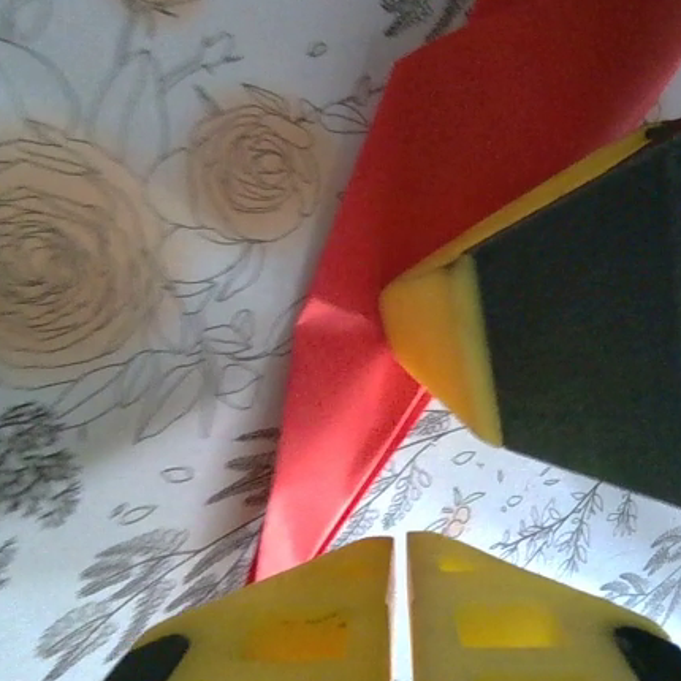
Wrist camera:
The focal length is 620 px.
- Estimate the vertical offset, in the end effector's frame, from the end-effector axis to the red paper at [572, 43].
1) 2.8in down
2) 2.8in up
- 2)
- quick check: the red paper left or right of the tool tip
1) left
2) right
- 2)
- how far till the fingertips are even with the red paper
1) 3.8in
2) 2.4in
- 1)
